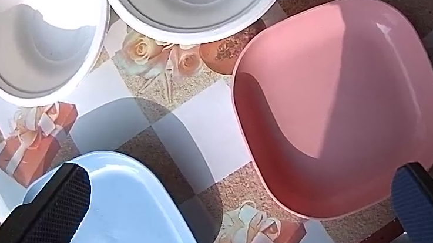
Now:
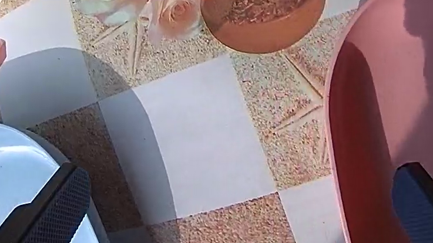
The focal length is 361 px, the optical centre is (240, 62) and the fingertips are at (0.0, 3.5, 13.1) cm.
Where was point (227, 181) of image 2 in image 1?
[239, 151]
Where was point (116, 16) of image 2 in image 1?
[151, 72]
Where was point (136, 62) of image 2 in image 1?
[170, 96]
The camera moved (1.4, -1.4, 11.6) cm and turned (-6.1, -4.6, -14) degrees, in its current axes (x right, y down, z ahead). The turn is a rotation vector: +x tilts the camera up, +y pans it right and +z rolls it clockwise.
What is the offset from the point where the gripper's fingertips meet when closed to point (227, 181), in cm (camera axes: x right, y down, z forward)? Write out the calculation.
Same point in image 1: (239, 151)
Lens distortion: small
Corrected for the turn = (239, 151) rotated by (6.1, 4.6, 14) degrees = (251, 112)
Shift in y = 112 - 181 = -69 px
Pixels from centre = 112 - 62 = 50 px
Depth = (focal length × move down - pixels from centre × move ahead) / shift = (361 × (-1.4) - 50 × 11.6) / (-69) = (-505.4 - 580) / (-69) = -1085.4 / (-69) = 15.7 cm
Right of the camera ≈ -0.6 cm
Down from the camera ≈ 5.4 cm
Offset = (right, down, depth) - fingertips = (-0.6, 5.4, 15.7) - (0.0, 3.5, 13.1) = (-0.6, 1.9, 2.6) cm
Between the fingers? no
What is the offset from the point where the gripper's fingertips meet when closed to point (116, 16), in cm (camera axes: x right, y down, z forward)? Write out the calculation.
Same point in image 1: (151, 72)
Lens distortion: small
Corrected for the turn = (151, 72) rotated by (6.1, 4.6, 14) degrees = (185, 16)
Shift in x = 185 - 116 = 69 px
Pixels from centre = 185 - 240 = -55 px
Depth = (focal length × move right - pixels from centre × move ahead) / shift = (361 × 1.4 - (-55) × 11.6) / 69 = (505.4 - (-638)) / 69 = 1143.4 / 69 = 16.6 cm
Right of the camera ≈ -6.0 cm
Down from the camera ≈ -2.2 cm
Offset = (right, down, depth) - fingertips = (-6.0, -2.2, 16.6) - (0.0, 3.5, 13.1) = (-6.0, -5.7, 3.5) cm
Between the fingers? no
